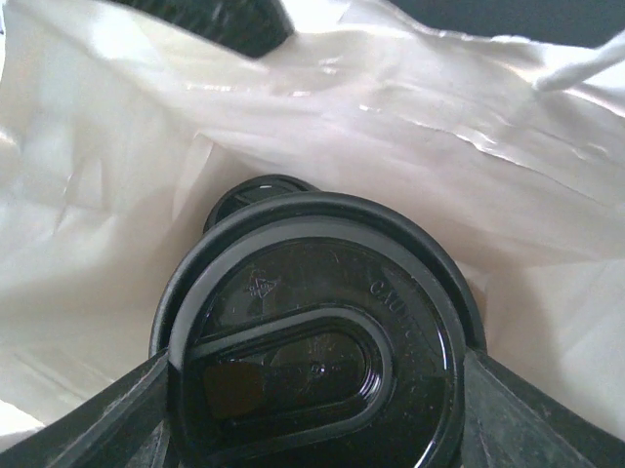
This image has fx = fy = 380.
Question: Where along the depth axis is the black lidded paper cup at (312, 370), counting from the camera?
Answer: 3.5 inches

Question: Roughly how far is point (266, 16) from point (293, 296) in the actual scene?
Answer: 2.6 inches

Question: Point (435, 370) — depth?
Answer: 3.4 inches

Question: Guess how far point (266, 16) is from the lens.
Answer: 3.5 inches

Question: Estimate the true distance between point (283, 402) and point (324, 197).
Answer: 2.0 inches

